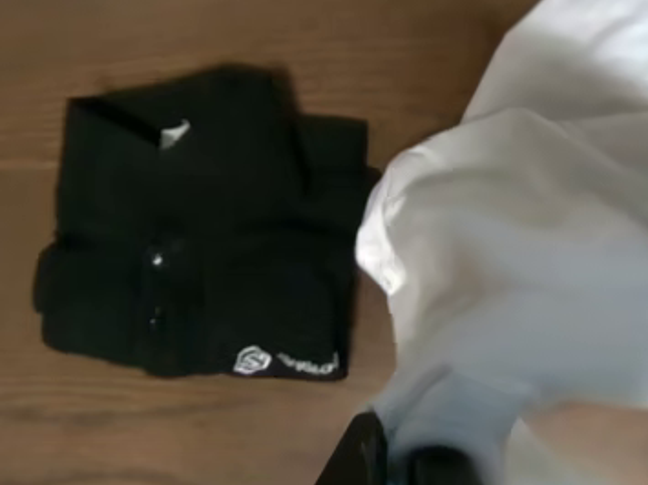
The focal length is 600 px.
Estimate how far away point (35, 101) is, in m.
0.481
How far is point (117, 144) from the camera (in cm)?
40.8
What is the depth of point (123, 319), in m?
0.373
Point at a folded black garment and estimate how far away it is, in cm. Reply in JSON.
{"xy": [205, 252], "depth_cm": 37.8}
